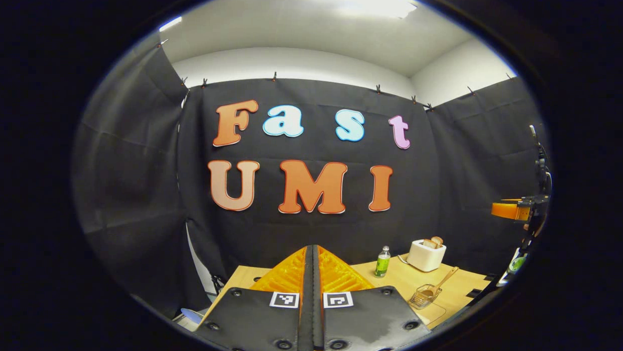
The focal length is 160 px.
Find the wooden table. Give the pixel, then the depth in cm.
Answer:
(400, 280), 54.1 cm

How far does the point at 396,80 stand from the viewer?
4.974ft

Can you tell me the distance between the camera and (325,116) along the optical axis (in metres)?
0.923

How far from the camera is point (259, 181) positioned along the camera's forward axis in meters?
0.830

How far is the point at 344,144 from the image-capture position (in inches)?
35.99

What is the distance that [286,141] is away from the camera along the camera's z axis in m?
0.872

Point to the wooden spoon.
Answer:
(444, 281)

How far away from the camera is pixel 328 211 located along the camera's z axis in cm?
86.0

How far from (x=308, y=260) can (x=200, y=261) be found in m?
1.158

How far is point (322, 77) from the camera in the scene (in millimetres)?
1212

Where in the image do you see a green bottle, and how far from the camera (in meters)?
(383, 261), 0.615 meters

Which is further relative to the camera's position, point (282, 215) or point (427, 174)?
point (427, 174)

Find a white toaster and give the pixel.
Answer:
(426,253)

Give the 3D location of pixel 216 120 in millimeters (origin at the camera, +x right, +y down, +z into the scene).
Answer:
(-585, -384, 816)

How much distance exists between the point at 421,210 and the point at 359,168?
619 millimetres

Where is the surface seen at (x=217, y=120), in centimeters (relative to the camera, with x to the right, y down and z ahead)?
(-58.1, -38.4, 81.7)

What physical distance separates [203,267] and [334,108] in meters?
1.531

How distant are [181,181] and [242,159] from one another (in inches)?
17.78

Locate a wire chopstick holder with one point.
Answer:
(422, 296)

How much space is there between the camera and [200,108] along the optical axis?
814 mm

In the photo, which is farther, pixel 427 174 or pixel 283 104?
pixel 427 174

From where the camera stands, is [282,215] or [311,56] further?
[311,56]
